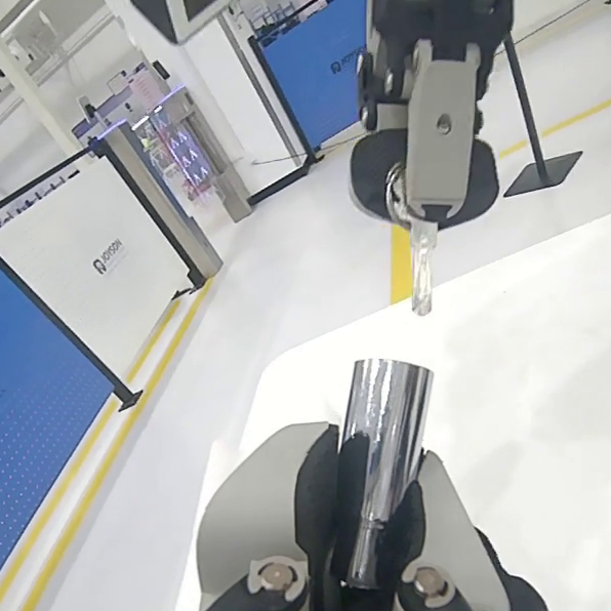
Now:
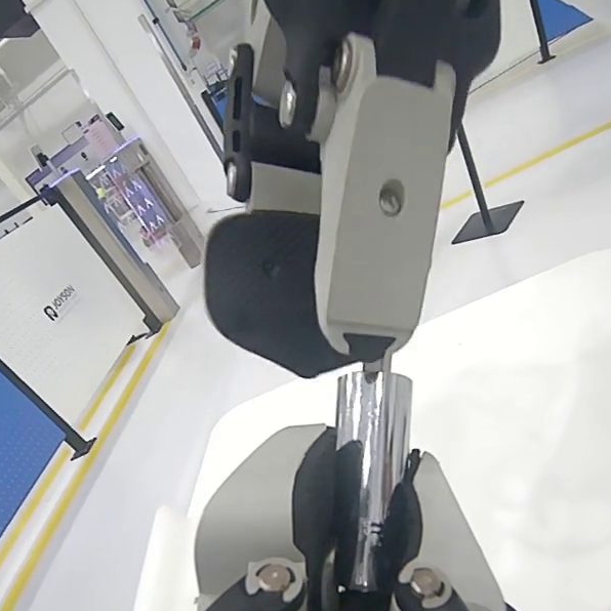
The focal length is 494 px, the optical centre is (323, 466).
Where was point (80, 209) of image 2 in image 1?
[127, 162]
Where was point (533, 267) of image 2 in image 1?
[587, 221]
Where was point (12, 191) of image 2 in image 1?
[59, 143]
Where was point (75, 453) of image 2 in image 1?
[122, 405]
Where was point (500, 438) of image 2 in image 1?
[538, 379]
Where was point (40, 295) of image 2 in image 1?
[89, 249]
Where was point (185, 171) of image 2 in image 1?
[230, 122]
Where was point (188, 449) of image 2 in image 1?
[230, 402]
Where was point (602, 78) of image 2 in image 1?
out of view
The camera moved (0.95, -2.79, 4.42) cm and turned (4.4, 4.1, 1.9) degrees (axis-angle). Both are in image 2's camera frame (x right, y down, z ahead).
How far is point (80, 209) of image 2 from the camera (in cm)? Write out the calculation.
Same point in image 1: (127, 162)
Lens distortion: too large to triangulate
Depth by eye ~ 341.4 cm
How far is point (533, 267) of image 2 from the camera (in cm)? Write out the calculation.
Same point in image 1: (587, 221)
Lens distortion: too large to triangulate
Depth by eye ~ 187.0 cm
